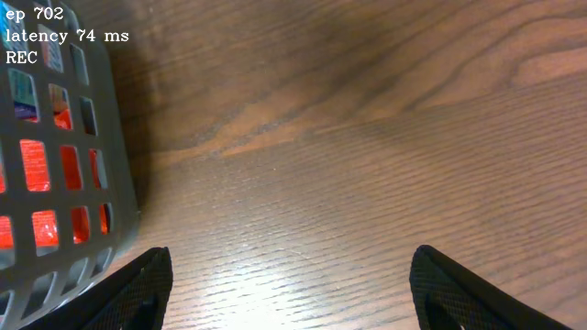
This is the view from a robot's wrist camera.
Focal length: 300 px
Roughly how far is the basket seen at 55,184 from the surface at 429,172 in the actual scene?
Approximately 23.0 centimetres
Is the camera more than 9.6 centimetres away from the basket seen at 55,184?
Yes
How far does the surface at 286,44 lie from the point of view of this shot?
Approximately 23.1 centimetres
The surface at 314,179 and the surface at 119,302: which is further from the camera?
The surface at 314,179
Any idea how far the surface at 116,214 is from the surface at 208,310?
Approximately 10.2 centimetres
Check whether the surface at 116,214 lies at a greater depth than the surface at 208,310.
No
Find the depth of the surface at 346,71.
Approximately 22.4 centimetres
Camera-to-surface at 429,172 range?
Approximately 21.4 centimetres
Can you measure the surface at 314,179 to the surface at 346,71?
Approximately 8.5 centimetres
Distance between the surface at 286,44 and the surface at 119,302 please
Approximately 20.6 centimetres
